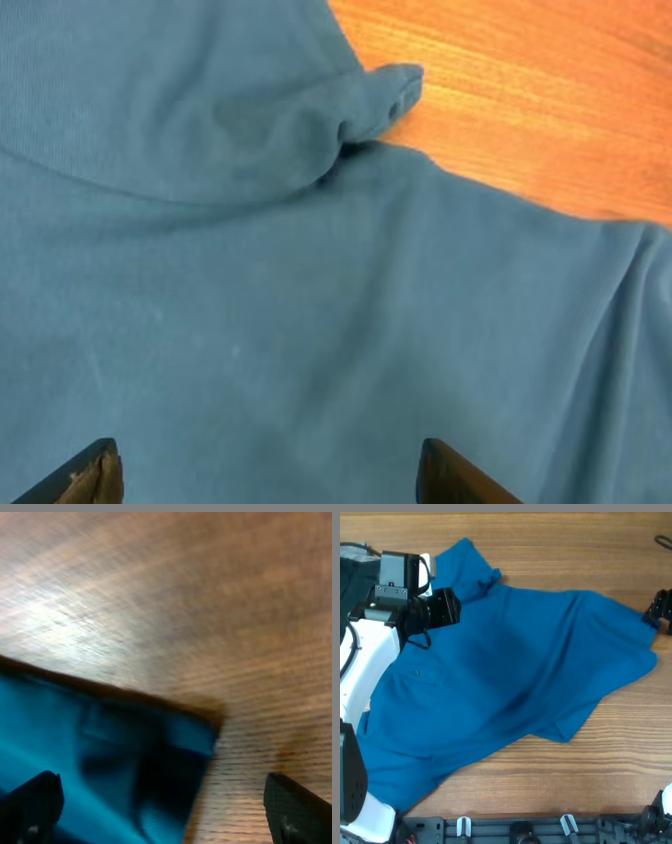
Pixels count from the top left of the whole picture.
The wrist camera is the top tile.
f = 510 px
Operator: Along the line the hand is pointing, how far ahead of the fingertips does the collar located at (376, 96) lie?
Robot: 8.1 inches.
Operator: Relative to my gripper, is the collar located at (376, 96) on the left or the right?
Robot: Right.
